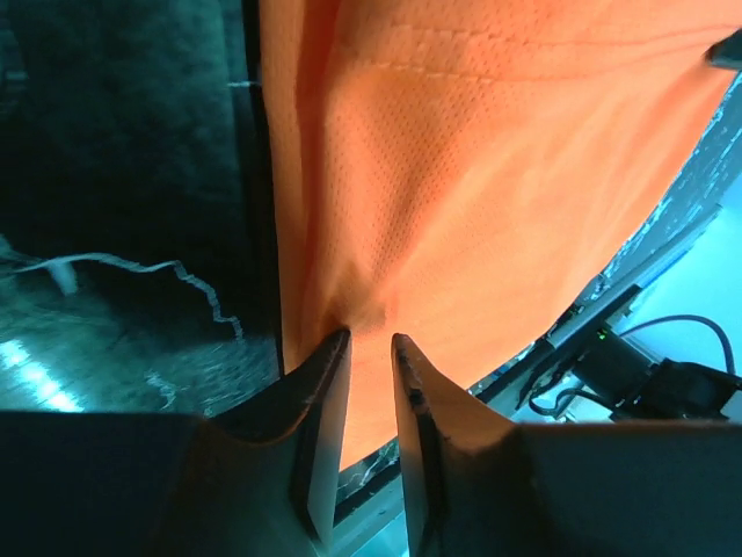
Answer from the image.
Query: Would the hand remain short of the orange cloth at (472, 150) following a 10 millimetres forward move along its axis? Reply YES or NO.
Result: YES
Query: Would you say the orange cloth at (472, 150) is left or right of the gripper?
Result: right
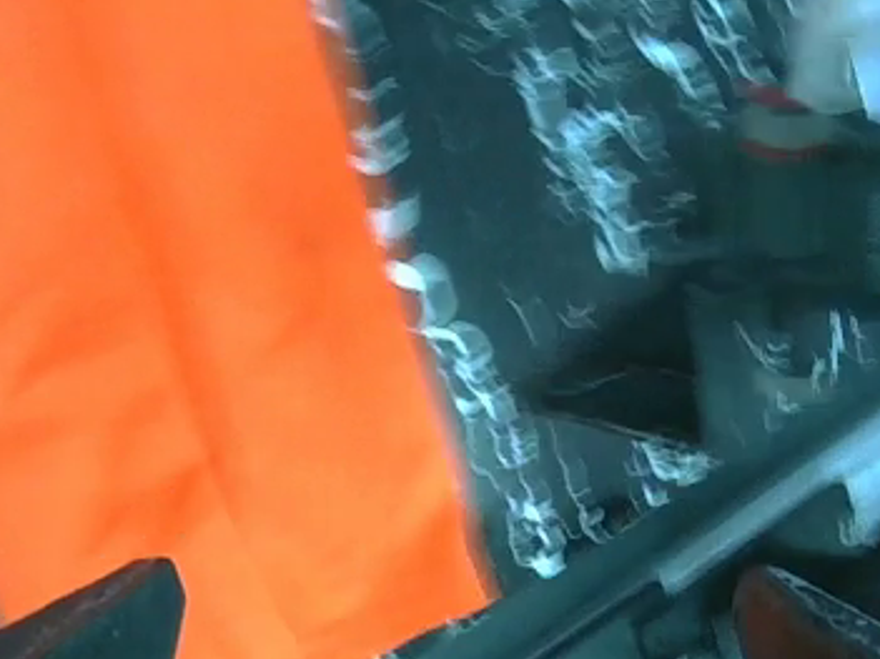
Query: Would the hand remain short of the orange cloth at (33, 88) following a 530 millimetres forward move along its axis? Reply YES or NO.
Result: NO
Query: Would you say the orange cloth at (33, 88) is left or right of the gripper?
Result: left
